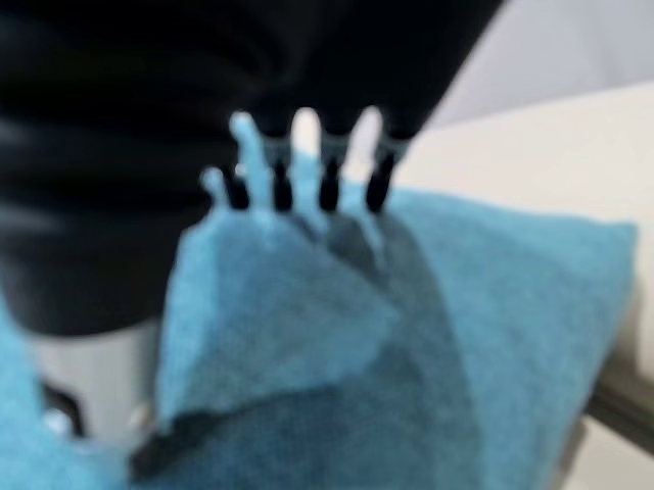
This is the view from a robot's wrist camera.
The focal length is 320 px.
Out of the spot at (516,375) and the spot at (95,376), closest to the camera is the spot at (95,376).
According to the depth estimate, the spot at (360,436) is 8.1 centimetres from the camera.
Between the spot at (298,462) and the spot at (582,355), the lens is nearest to the spot at (298,462).
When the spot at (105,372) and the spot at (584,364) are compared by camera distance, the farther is the spot at (584,364).
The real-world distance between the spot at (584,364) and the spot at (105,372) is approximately 15.5 centimetres.
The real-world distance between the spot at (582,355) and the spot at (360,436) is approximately 9.9 centimetres.
